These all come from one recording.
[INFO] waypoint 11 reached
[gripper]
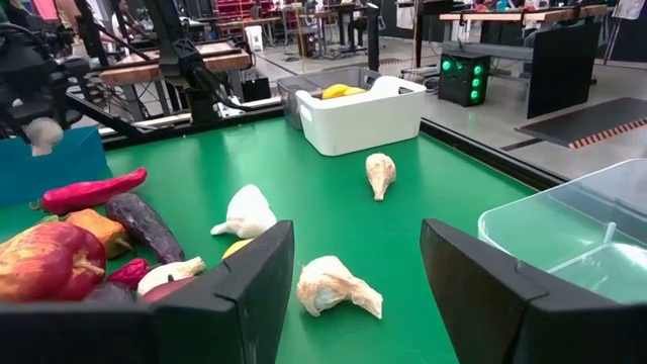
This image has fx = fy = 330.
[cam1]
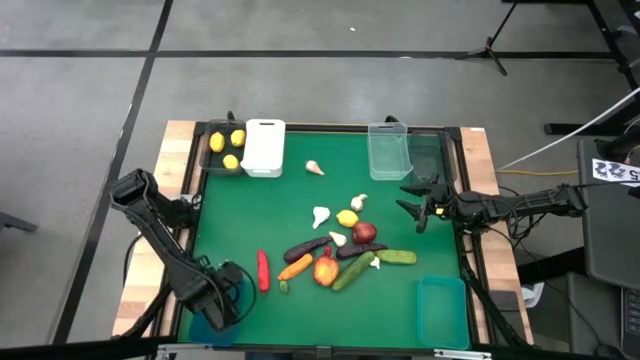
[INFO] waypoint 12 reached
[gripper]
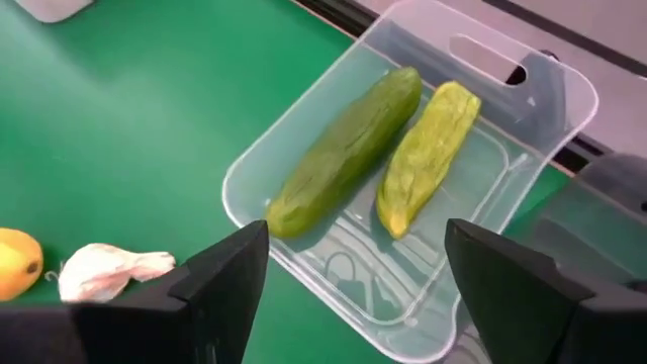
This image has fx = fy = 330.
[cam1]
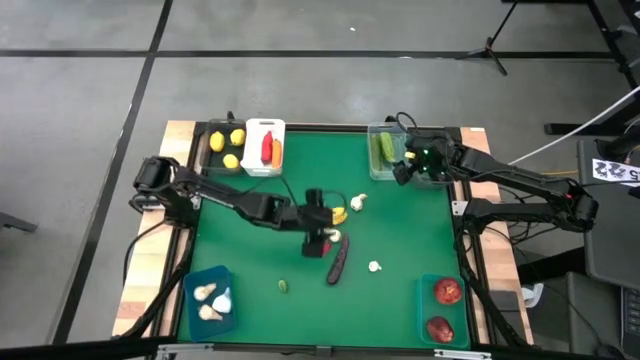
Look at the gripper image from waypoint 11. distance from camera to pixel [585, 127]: 256 centimetres
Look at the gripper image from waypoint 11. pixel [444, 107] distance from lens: 336 centimetres
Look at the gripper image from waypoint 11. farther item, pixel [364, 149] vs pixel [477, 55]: Pixel [477, 55]
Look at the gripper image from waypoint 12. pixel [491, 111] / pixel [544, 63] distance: 7 centimetres
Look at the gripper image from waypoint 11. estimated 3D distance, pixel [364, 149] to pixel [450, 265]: 46 centimetres
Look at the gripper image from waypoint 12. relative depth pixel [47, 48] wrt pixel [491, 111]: 7 centimetres
